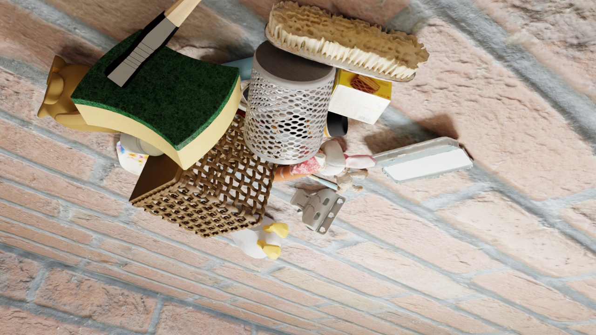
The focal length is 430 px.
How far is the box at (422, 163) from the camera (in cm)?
98.9
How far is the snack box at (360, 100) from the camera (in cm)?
82.1
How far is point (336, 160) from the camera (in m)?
0.910
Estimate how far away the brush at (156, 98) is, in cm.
77.7
